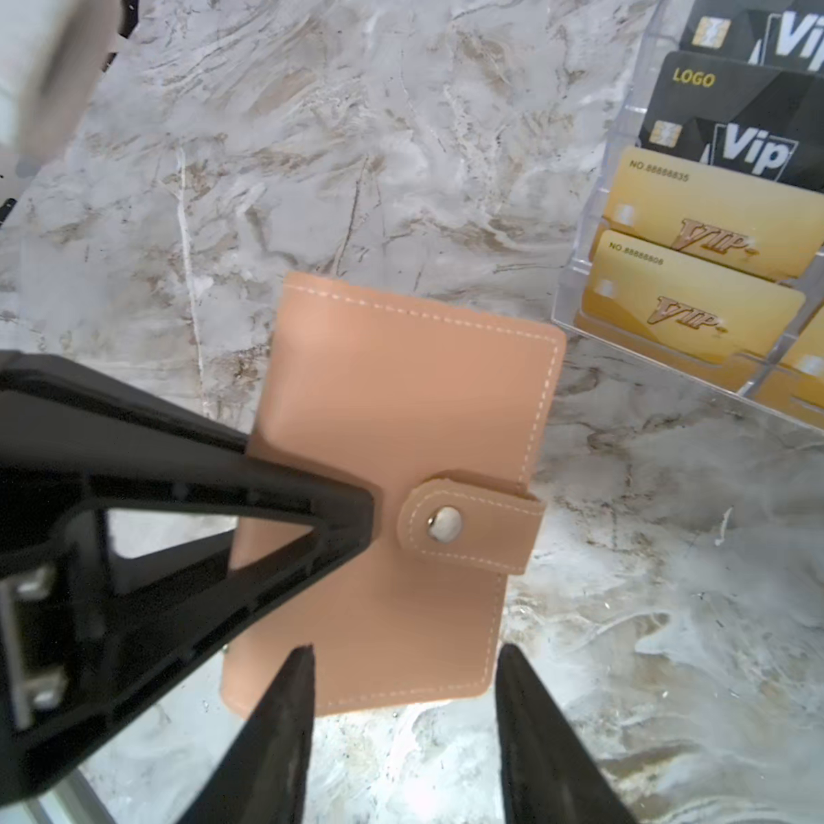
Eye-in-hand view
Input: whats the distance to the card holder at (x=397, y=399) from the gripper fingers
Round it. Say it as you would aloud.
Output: five centimetres
